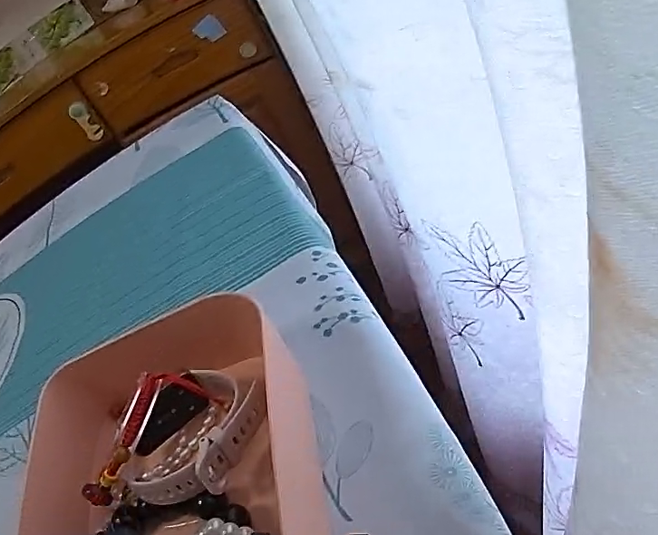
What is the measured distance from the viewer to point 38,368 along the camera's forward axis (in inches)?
14.17

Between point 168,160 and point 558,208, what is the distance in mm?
411

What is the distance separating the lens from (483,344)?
1.716 ft

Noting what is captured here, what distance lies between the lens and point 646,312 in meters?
0.094

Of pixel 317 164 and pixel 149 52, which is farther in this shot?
pixel 317 164

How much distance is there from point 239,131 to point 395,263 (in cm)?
42.0

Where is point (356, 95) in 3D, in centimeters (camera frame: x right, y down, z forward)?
(2.1, -13.2, 40.8)

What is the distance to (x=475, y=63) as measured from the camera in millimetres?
301

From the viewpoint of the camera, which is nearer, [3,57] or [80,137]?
[80,137]

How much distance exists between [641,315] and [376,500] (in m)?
0.139

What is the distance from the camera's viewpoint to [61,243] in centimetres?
49.8

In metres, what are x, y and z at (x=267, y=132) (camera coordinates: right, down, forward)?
(-0.121, -0.281, 1.118)

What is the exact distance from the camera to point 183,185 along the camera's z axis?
1.520 feet

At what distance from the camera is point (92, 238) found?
18.48 inches

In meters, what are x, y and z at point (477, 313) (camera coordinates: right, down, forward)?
(0.135, 0.038, 0.494)

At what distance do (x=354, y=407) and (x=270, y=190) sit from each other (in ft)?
0.670

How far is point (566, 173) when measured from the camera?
18.2 centimetres

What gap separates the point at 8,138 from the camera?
968 millimetres

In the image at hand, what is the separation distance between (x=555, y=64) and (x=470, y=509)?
6.13 inches

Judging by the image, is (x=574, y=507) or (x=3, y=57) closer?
(x=574, y=507)

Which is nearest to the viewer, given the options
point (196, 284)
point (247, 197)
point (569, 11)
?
point (569, 11)

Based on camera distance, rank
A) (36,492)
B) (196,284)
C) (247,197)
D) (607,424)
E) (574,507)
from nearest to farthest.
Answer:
(607,424) → (574,507) → (36,492) → (196,284) → (247,197)

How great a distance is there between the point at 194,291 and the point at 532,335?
0.948 ft
